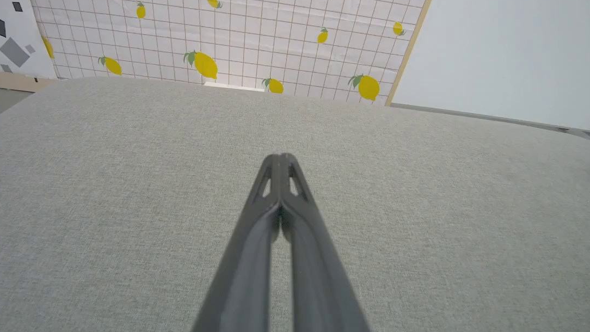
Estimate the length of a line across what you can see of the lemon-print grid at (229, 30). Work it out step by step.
True size ≈ 125.5 cm
Endpoints: (42, 30), (412, 30)
Size in the image = 412 − 42 = 370 px
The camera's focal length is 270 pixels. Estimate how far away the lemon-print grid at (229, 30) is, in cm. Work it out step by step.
Depth = focal length × true size ÷ size in the image = 270 × 125.5 ÷ 370 = 91.6 cm
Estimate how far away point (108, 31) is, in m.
0.89
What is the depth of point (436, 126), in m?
0.42
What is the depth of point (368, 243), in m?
0.22
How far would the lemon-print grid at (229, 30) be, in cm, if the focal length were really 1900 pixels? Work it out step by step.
Depth = focal length × true size ÷ size in the image = 1900 × 125.5 ÷ 370 = 644.5 cm
